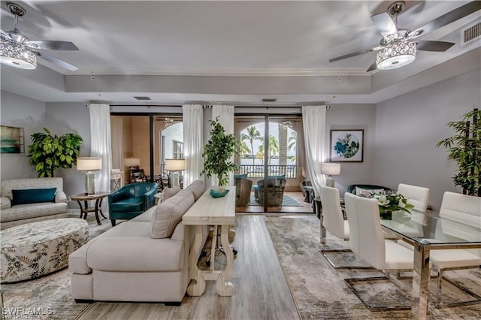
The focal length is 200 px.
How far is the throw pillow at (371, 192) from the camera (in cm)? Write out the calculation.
Endpoints: (355, 190), (384, 192)
Actual size ≈ 39.2 cm
Apparent size = √((384 − 355)² + (192 − 190)²) = 29 px
Depth = focal length × actual size / apparent size = 200 × 39.2 / 29 = 270.3 cm
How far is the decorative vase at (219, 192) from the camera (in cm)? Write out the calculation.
Endpoints: (209, 192), (229, 191)
Actual size ≈ 27.3 cm
Apparent size = √((229 − 209)² + (192 − 191)²) = 20 px
Depth = focal length × actual size / apparent size = 200 × 27.3 / 20 = 273.0 cm
